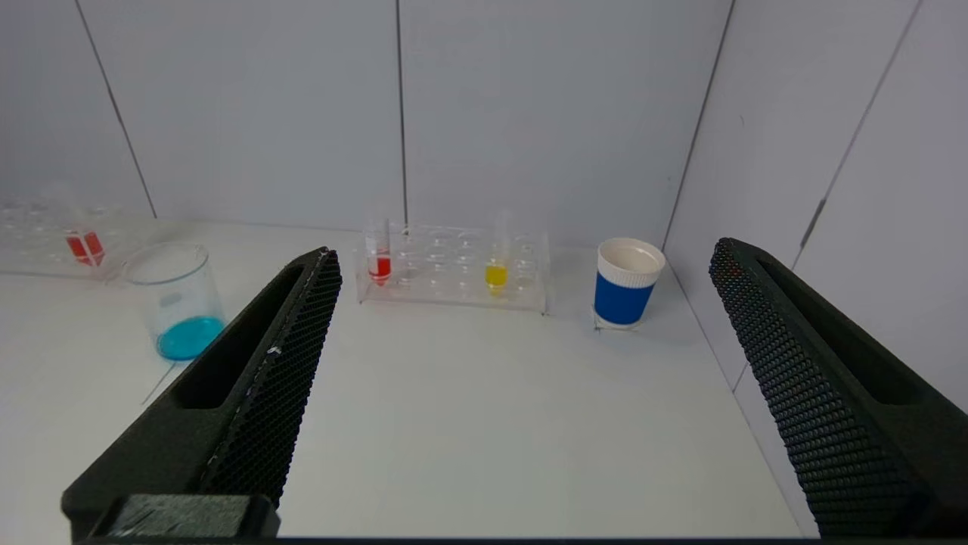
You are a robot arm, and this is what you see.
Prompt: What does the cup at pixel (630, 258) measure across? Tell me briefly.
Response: 0.063 m, roughly.

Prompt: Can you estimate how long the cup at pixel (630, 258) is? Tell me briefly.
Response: close to 0.108 m

